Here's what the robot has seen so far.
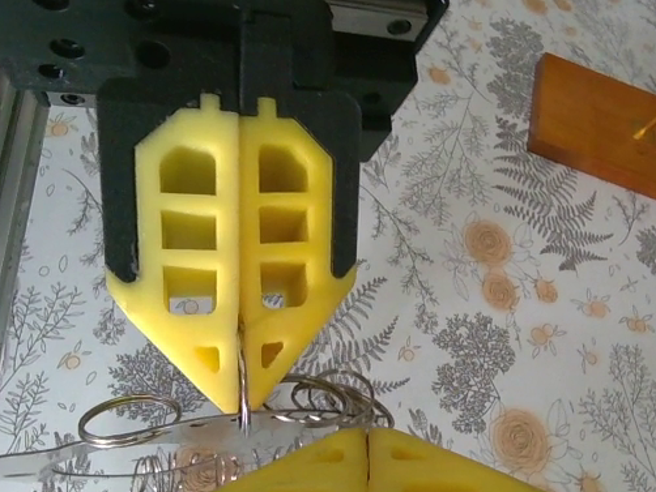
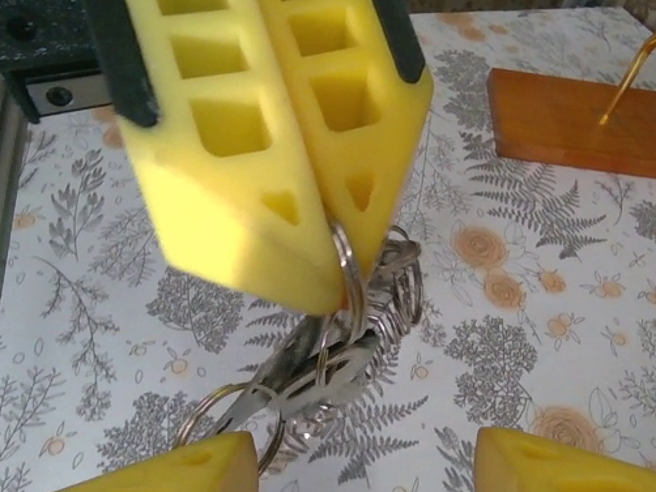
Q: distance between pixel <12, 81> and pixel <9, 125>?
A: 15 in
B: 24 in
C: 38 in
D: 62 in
A
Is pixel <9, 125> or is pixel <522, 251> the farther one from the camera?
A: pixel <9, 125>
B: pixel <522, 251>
A
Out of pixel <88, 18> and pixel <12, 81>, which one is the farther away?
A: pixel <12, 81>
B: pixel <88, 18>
A
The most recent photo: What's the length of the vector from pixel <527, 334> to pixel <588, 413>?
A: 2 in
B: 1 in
A
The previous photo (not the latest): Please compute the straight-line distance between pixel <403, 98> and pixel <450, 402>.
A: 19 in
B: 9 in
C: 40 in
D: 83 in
B
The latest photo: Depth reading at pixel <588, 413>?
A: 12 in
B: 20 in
A
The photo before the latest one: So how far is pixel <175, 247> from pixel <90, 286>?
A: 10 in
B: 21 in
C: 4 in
A
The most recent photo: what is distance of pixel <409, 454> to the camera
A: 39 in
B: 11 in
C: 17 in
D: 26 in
B
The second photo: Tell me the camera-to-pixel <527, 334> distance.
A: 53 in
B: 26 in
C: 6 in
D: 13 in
D
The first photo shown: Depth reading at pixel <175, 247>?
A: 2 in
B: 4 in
B
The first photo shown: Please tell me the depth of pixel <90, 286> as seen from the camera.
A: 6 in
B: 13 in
B
